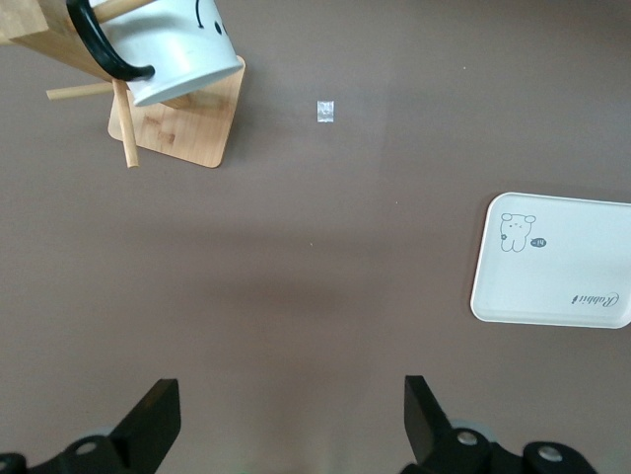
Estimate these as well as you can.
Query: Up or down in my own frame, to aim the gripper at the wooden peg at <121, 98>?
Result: up
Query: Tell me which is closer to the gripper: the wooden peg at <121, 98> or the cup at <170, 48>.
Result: cup
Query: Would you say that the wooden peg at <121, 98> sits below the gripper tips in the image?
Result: no
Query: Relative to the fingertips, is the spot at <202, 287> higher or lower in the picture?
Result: higher
